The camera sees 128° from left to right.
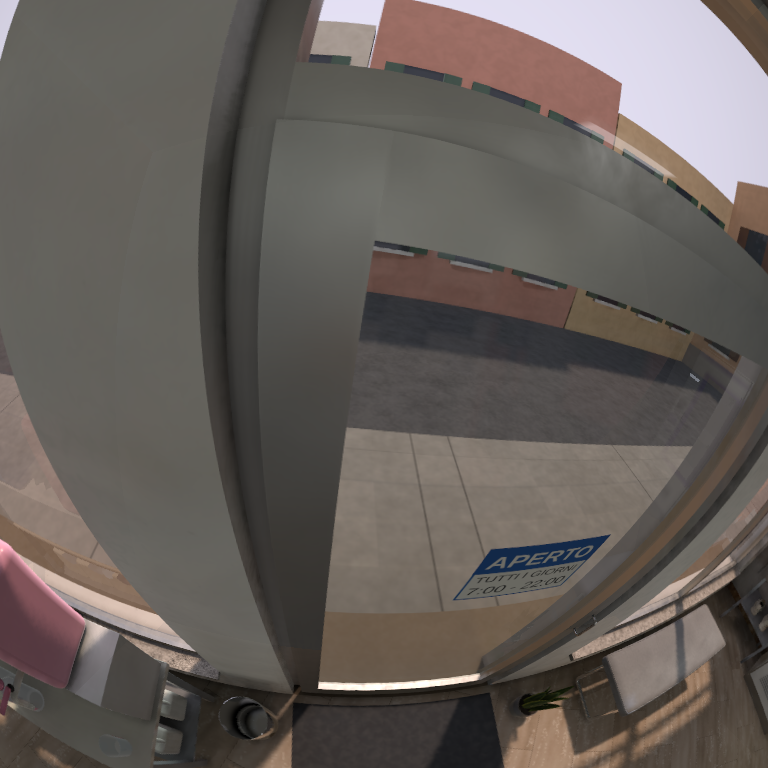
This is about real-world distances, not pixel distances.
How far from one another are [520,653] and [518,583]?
0.898 m

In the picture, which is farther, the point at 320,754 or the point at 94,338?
the point at 320,754

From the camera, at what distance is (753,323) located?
288 mm

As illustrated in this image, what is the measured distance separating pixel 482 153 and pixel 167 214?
0.236m

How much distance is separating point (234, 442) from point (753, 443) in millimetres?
1034

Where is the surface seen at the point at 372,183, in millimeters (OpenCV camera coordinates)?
(-8, -143, 216)

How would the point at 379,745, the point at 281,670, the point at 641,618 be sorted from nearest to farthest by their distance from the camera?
the point at 281,670, the point at 379,745, the point at 641,618

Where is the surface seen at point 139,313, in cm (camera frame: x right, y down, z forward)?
(-20.4, -5.9, 23.2)

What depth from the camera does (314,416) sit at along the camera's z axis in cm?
31.7

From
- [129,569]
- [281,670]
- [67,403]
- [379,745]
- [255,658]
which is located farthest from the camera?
[379,745]

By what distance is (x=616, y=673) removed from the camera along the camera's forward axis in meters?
1.063

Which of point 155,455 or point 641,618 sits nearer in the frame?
point 155,455

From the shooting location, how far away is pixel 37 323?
219mm

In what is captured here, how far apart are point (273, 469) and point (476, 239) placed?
0.983 ft

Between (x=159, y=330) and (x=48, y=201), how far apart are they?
0.175 meters

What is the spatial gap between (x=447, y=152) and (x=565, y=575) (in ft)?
2.773

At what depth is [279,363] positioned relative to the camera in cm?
28.6

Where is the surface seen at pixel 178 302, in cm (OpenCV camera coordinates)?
(-16.2, -6.4, 23.1)

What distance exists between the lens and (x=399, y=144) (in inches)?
7.93

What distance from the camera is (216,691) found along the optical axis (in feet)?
3.686

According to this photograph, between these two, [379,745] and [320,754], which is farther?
[379,745]

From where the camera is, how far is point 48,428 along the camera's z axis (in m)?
0.285

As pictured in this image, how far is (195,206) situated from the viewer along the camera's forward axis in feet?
0.643
